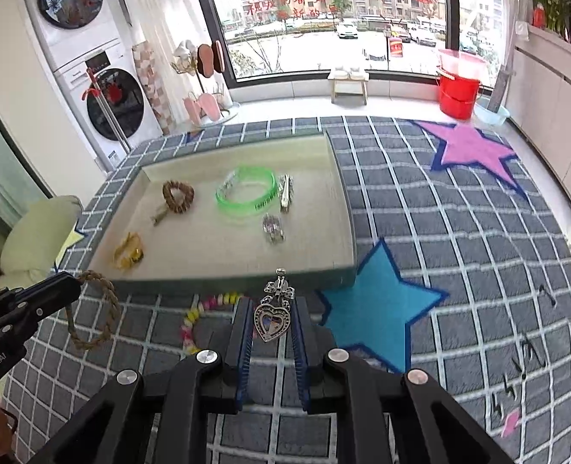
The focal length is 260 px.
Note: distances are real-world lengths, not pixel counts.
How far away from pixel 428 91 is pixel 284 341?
6.890 ft

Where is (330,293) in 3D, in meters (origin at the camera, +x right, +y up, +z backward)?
(0.040, -0.053, -0.223)

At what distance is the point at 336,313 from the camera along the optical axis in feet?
0.689

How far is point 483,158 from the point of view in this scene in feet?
1.022

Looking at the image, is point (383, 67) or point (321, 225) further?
point (383, 67)

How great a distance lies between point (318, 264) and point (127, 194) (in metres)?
0.288

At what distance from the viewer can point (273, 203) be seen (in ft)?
0.985

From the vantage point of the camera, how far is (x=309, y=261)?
245 mm

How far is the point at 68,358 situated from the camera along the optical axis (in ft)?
0.654

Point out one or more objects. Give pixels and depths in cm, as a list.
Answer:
- red bucket [459,88]: 125.3 cm
- silver heart pendant [272,320]: 12.5 cm
- grey checked mat [470,247]: 22.5 cm

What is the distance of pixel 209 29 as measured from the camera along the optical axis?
1.482 meters

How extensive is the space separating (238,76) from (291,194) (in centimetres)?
200.4

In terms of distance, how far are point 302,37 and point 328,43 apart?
0.634ft

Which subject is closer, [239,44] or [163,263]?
[163,263]

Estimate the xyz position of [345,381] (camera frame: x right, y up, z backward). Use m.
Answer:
(0.017, -0.041, -0.064)

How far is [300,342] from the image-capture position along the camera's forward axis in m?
0.082

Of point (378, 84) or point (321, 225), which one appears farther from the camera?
point (378, 84)

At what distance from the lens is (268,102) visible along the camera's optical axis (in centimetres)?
184.9
